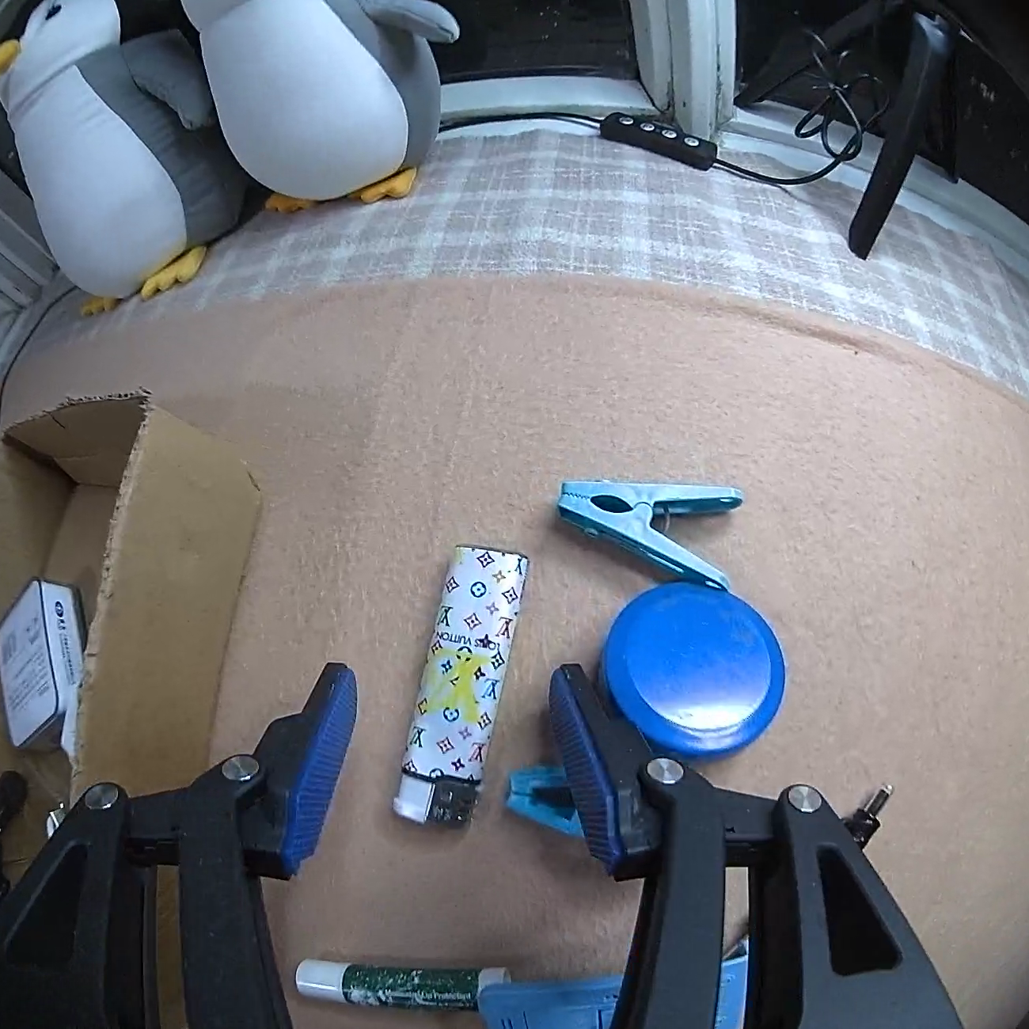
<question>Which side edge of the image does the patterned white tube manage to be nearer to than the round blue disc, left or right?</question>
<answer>left</answer>
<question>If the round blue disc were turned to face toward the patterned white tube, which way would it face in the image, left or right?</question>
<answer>left</answer>
